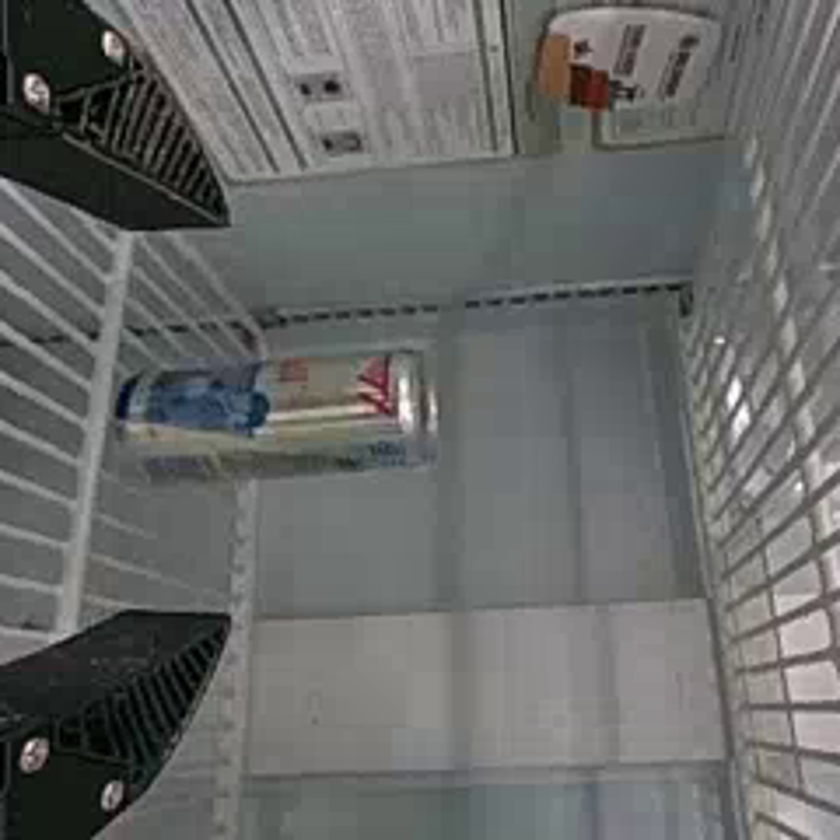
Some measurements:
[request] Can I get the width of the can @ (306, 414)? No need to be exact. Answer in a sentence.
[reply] To grasp the can @ (306, 414), the gripper must open about 5 centimeters.
